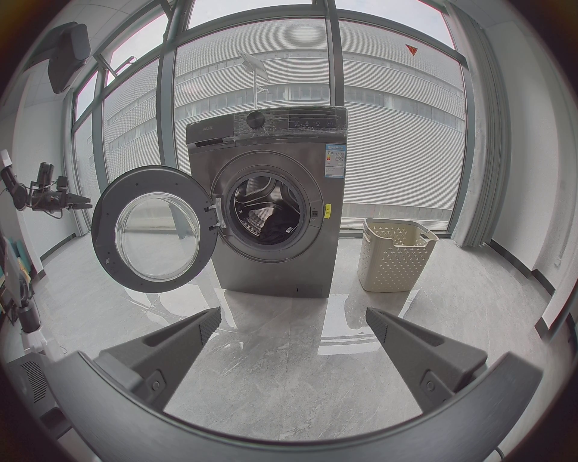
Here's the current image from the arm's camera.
Question: Out of the basket seen at (393, 254) and the machine seen at (270, 151), which is closer in?
Answer: Closer: the machine

Question: Out of point (240, 139) and point (234, 92), which is closer in?
Answer: Closer: point (240, 139)

Question: Out of point (309, 89) and point (230, 241), which is closer in?
Answer: Closer: point (230, 241)

Question: Out of point (199, 153) and point (372, 118), which is closer in?
Answer: Closer: point (199, 153)

Question: Tell me the distance from the viewpoint to point (256, 127).
Answer: Maybe 443 mm.

